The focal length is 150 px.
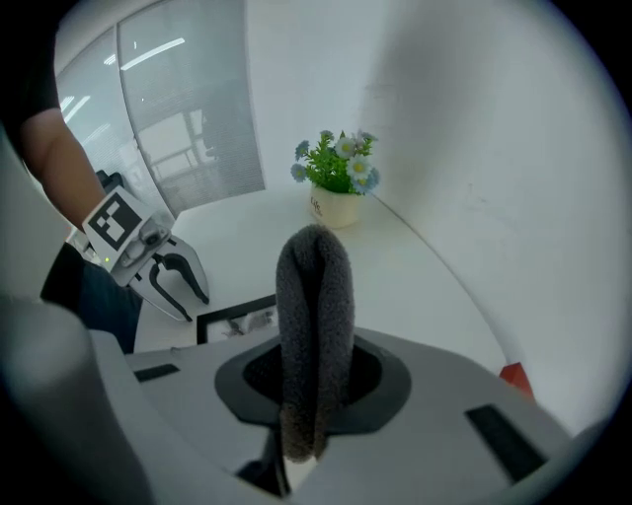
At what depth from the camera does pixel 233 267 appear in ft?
0.81

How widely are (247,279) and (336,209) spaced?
20.6 cm

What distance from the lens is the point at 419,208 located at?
28.8cm

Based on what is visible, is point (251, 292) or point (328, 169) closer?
point (251, 292)

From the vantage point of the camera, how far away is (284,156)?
1.16 m

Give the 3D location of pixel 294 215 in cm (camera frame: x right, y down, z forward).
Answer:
(-5.2, -8.4, 34.9)

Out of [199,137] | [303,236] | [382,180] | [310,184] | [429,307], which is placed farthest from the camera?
[199,137]

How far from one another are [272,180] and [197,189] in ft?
2.95

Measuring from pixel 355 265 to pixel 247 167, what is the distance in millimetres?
1508

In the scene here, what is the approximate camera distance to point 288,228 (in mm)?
316

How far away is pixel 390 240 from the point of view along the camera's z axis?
0.956 feet

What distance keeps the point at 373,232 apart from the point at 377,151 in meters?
0.24

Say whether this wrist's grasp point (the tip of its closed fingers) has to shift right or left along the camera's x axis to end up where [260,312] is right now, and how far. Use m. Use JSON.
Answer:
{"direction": "left", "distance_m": 0.070}

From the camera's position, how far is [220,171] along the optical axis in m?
1.25

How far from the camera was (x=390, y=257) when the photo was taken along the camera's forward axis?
26.0 cm

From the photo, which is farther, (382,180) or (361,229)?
(382,180)

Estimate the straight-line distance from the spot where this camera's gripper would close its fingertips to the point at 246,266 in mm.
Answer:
185

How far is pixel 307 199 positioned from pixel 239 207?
0.633ft

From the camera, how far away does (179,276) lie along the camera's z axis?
22.8 centimetres

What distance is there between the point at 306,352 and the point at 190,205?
2136 mm

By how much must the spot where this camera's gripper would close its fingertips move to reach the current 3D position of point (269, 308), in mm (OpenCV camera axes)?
(-58, 26, 85)

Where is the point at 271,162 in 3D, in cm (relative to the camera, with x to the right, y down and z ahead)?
(-40.9, -79.2, 119.0)

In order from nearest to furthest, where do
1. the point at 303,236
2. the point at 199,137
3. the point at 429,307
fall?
the point at 303,236, the point at 429,307, the point at 199,137

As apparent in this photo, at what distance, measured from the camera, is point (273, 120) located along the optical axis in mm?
900

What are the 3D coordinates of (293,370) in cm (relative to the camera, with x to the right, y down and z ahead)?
(-1.1, 5.8, 6.0)

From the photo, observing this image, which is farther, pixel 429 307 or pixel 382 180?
pixel 382 180

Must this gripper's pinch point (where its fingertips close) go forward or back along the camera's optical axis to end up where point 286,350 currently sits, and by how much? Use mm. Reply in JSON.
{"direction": "back", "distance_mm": 44}
